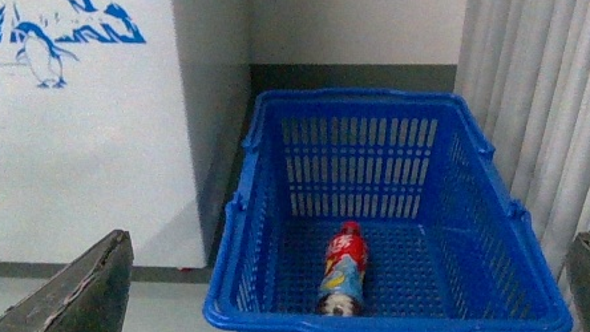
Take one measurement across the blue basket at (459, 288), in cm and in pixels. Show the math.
Physical size ≈ 32.6 cm
Opposite edges: (217, 256), (547, 269)
Size in the image = sqrt((547 - 217)^2 + (269 - 256)^2) = 330 px
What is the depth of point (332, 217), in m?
0.910
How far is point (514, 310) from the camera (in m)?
0.562
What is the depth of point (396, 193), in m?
0.891
